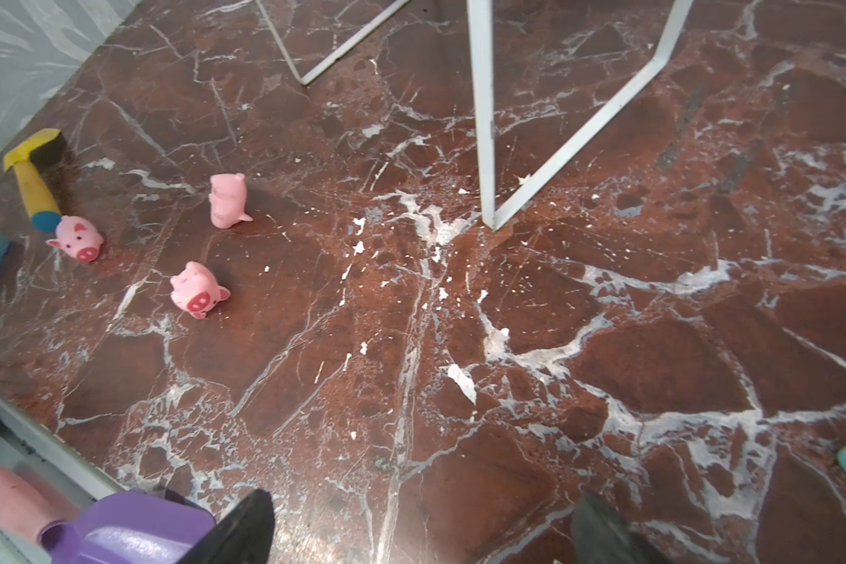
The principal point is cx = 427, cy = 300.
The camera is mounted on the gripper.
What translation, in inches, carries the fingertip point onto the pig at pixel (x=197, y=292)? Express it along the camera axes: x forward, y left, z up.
(6.7, 6.6, 2.4)
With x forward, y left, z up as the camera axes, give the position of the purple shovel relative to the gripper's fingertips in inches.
(4.5, 7.2, -3.4)
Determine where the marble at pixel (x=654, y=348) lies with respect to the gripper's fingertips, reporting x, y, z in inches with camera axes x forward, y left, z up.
(4.5, -5.6, 1.1)
